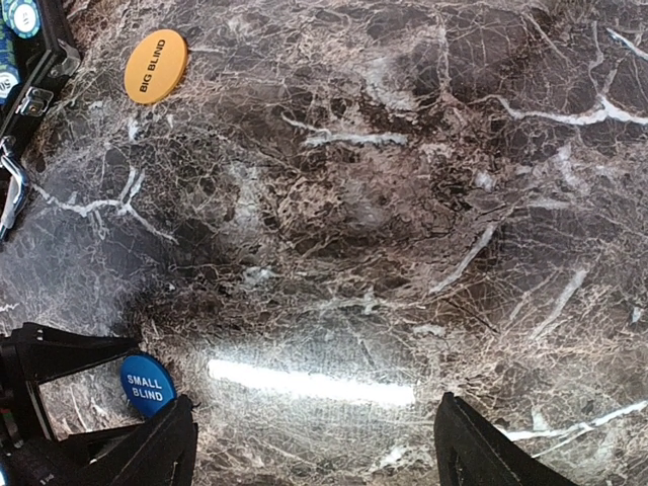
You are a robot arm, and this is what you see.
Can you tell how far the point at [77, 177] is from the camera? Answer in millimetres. From where the picture was taken, the point at [77, 177] is about 204 millimetres away.
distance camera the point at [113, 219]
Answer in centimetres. Relative to the camera, the point at [113, 219] sits at a depth of 19.6 centimetres.
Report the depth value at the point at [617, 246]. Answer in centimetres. In this image, the depth of the point at [617, 246] is roughly 12.4 centimetres.
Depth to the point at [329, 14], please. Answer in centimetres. The depth of the point at [329, 14] is 15.0 centimetres.
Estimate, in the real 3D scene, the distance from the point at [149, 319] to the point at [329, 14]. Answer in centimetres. Measured in 3D, the distance from the point at [149, 319] to the point at [329, 14] is 20.2 centimetres.
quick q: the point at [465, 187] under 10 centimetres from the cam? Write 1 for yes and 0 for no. 0
